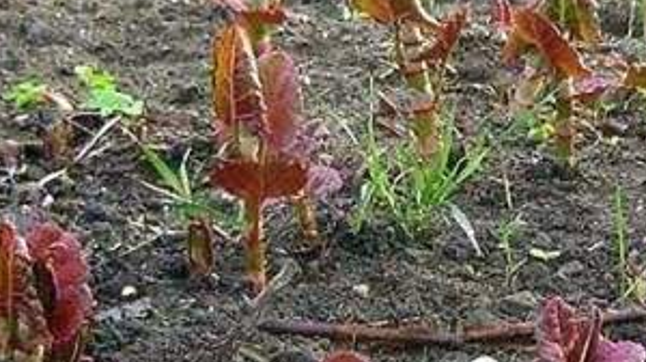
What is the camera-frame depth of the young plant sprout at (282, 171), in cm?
204.5
